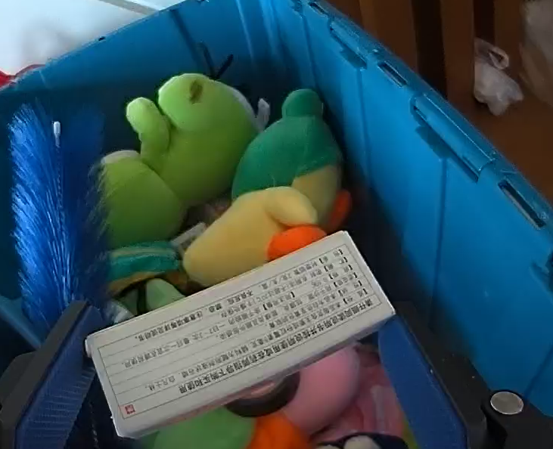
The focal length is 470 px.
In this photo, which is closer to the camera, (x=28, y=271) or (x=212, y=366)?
(x=212, y=366)

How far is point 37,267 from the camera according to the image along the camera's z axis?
262 millimetres

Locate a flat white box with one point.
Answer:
(252, 311)

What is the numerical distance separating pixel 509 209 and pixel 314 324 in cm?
12.8

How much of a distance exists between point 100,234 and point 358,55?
203 mm

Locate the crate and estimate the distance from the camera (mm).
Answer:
(479, 212), 215 mm

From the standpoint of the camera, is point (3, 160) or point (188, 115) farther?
point (3, 160)

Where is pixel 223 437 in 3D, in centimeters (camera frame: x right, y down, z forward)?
(-3.0, 13.2, 26.6)

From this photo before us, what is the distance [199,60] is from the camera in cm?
49.6

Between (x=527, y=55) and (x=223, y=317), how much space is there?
1.040 m

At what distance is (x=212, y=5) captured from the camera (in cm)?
46.2

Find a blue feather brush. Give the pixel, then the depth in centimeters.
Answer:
[55, 212], 26.2 centimeters

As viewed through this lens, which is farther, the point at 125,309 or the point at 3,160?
the point at 3,160

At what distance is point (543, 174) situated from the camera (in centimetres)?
81.3

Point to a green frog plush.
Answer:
(176, 137)

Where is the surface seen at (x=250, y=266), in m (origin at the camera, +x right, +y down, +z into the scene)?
(-0.019, 0.031, 0.341)

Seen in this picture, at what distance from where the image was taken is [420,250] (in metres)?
0.304

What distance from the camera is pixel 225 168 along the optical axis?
45.4 cm

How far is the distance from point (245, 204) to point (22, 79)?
0.308 meters

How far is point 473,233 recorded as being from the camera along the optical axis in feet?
0.742

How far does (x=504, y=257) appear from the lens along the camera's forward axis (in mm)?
203
